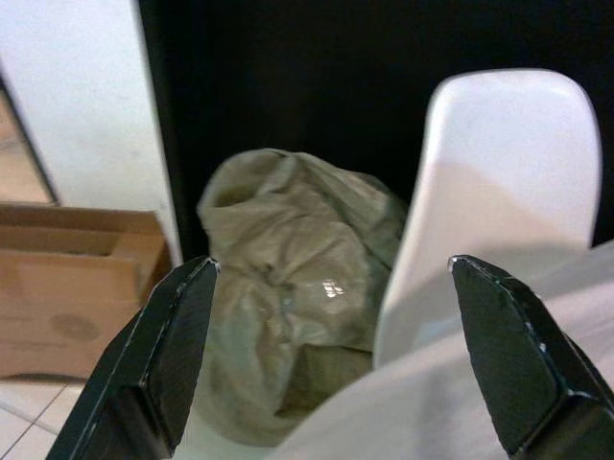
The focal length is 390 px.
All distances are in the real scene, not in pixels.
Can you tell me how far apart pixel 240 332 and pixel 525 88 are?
57.3 centimetres

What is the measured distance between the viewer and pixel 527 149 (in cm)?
52.2

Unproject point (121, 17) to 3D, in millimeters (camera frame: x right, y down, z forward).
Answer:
(-296, -330, 601)

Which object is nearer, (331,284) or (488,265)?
(488,265)

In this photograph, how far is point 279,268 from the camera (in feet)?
1.95

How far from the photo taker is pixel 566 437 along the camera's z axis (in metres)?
0.07

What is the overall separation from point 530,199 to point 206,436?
2.378ft

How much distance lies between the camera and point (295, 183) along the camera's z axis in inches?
23.64

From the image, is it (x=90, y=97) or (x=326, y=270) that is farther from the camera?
(x=90, y=97)

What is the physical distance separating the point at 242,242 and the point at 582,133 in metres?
0.50

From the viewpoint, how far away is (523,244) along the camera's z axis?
581mm

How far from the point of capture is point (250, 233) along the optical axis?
1.885 feet

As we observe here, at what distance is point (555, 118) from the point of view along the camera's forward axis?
52.0 cm

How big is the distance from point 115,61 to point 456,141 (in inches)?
22.32

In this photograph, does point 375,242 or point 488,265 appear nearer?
point 488,265

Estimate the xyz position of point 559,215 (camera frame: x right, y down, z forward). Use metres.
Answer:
(0.369, -0.021, 0.575)

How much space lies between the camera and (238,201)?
1.889 ft

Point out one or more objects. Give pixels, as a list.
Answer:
- pillow (422,402)
